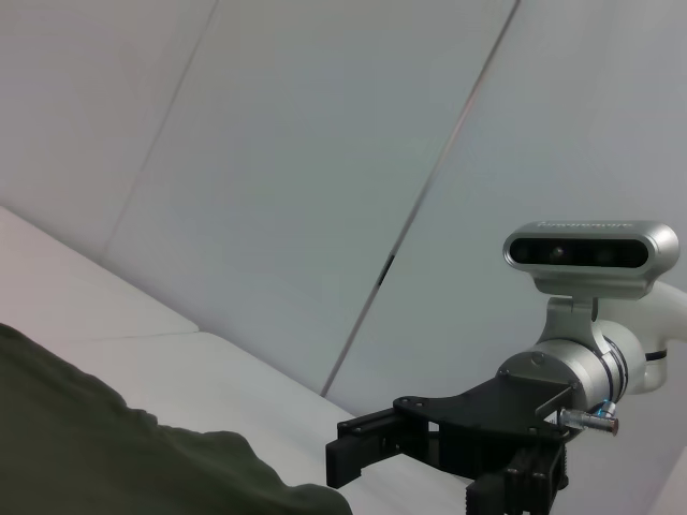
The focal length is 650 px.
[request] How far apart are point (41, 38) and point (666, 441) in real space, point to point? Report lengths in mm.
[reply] It comes to 995 millimeters.
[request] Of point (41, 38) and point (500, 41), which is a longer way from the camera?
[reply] Point (41, 38).
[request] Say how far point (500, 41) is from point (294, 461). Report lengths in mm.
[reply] About 548 millimeters apart.
